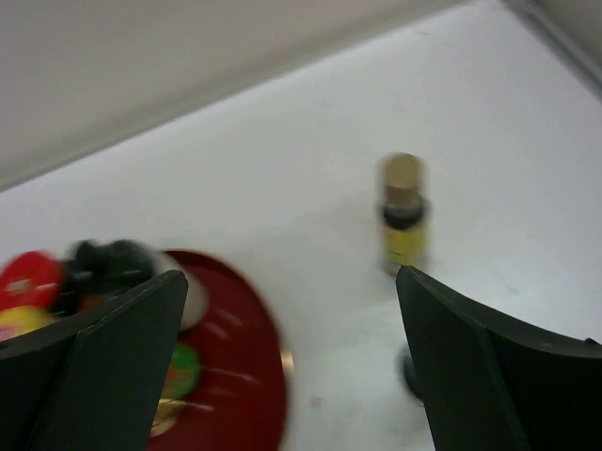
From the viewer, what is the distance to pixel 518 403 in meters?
0.065

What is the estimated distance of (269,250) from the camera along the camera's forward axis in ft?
1.334

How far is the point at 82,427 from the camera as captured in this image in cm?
8.0

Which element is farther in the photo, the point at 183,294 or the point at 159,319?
the point at 183,294

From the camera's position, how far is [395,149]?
425mm

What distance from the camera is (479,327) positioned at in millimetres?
83

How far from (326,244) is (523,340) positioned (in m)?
0.320

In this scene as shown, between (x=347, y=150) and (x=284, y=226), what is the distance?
12.0 cm

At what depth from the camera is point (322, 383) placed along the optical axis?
1.085 ft

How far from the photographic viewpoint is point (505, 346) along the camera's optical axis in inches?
2.76

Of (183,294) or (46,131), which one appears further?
(46,131)

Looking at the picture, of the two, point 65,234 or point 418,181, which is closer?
point 418,181

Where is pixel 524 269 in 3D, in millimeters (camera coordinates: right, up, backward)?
(200, -37, -331)

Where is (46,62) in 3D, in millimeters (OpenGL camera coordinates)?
(-325, 211, -463)

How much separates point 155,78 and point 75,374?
0.530 metres

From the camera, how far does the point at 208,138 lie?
1.681 ft

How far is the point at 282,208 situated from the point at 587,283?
0.981ft

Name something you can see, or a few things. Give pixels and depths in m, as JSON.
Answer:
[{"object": "yellow-labelled bottle", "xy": [404, 214], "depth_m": 0.257}]
